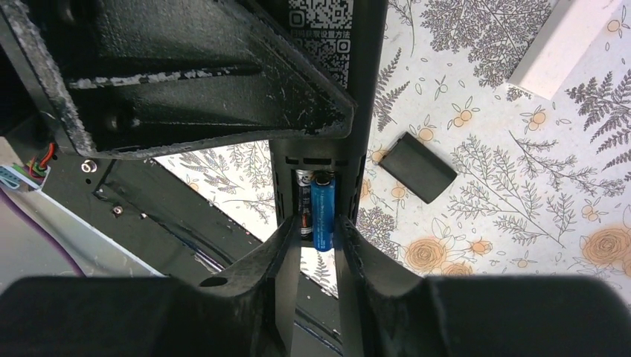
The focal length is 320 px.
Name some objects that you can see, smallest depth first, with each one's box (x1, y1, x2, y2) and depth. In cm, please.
- black battery: [295, 170, 314, 240], 13.6 cm
- white box: [508, 0, 621, 100], 22.6 cm
- black battery cover: [379, 132, 457, 203], 29.5 cm

